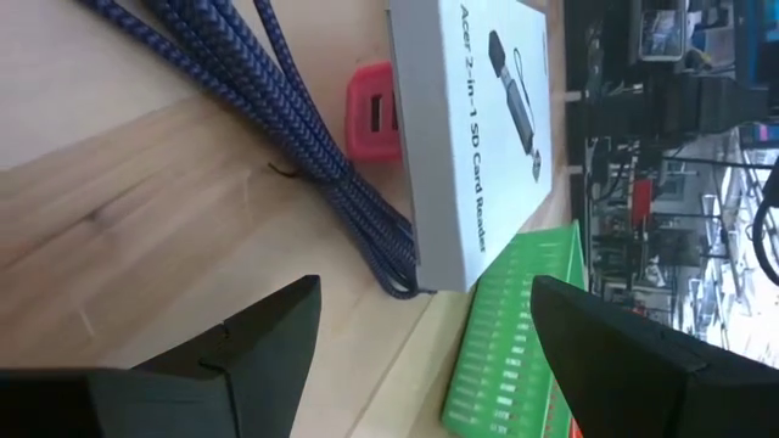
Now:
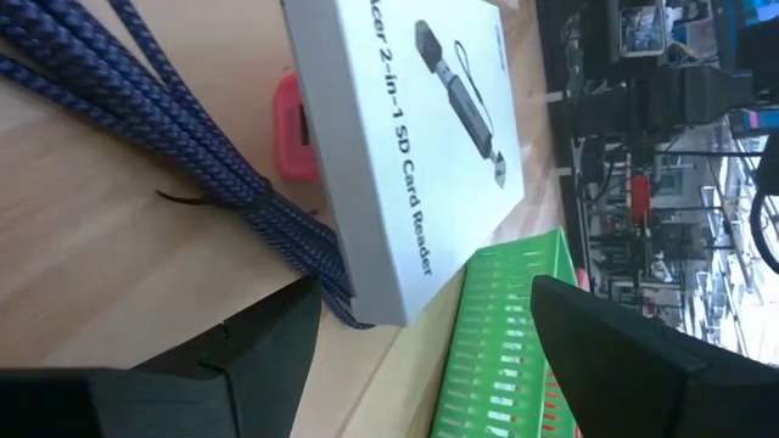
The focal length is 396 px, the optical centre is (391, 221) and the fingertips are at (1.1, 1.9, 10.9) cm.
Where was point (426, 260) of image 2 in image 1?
[482, 239]
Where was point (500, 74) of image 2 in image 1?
[543, 78]
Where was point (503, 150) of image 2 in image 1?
[540, 148]
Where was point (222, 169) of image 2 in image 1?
[319, 149]
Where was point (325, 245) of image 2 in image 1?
[388, 220]
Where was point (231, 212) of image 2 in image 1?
[315, 186]
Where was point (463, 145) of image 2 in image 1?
[513, 141]
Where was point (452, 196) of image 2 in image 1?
[503, 186]
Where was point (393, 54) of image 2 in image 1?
[474, 61]
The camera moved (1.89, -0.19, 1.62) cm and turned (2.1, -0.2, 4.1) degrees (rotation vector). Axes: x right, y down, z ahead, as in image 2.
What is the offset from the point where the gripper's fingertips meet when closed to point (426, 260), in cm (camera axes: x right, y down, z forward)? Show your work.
Same point in image 1: (482, 239)
Lens distortion: small
Without the rotation = (482, 239) rotated by (-2.1, 0.2, -4.1) degrees = (485, 247)
Disparity in x = 485 − 426 = 59 px
Pixels from centre = 485 − 391 = 94 px
Depth = (focal length × move right − pixels from centre × move ahead) / disparity = (396 × 1.89 − 94 × 1.62) / 59 = (748.44 − 152.28) / 59 = 596.16 / 59 = 10.1 cm
Right of the camera = (x − centre x) × depth / focal length = (426 − 391) × 10.1 / 396 = 0.9 cm
Down from the camera = (y − centre y) × depth / focal length = (260 − 221) × 10.1 / 396 = 1.0 cm
Offset = (right, down, depth) − fingertips = (0.9, 1.0, 10.1) − (1.1, 1.9, 10.9) = (-0.2, -0.9, -0.8) cm
Would closing now pinch that exact spot? maybe
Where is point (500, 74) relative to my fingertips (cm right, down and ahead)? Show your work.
Same point in image 1: (543, 78)
Lens distortion: small
Without the rotation = (543, 78) rotated by (-2.1, 0.2, -4.1) degrees = (533, 84)
Disparity in x = 533 − 500 = 33 px
Pixels from centre = 533 − 391 = 142 px
Depth = (focal length × move right − pixels from centre × move ahead) / disparity = (396 × 1.89 − 142 × 1.62) / 33 = (748.44 − 230.04) / 33 = 518.4 / 33 = 15.7 cm
Right of the camera = (x − centre x) × depth / focal length = (500 − 391) × 15.7 / 396 = 4.3 cm
Down from the camera = (y − centre y) × depth / focal length = (74 − 221) × 15.7 / 396 = -5.8 cm
Offset = (right, down, depth) − fingertips = (4.3, -5.8, 15.7) − (1.1, 1.9, 10.9) = (3.2, -7.7, 4.8) cm
Would closing now pinch that exact spot? no
